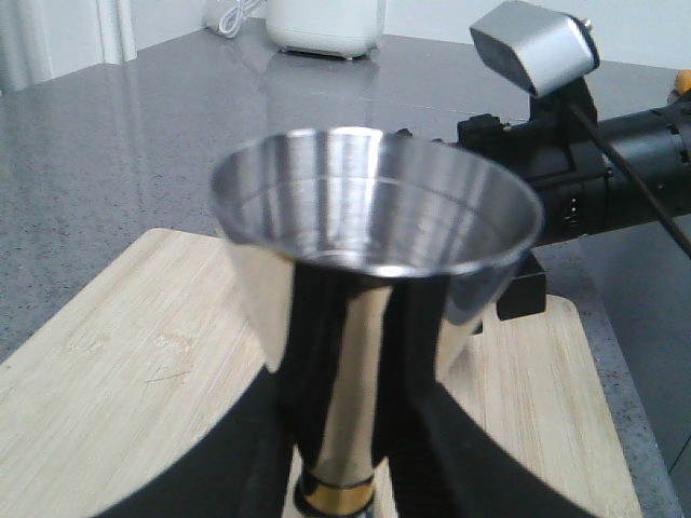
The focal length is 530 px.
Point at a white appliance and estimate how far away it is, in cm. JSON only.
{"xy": [332, 27], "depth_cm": 90.9}
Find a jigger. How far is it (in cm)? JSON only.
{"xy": [375, 240], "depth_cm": 9.9}
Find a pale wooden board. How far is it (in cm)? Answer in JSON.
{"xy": [147, 356], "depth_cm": 25.7}
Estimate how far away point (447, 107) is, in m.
0.755
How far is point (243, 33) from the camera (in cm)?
108.6
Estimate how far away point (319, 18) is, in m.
0.905
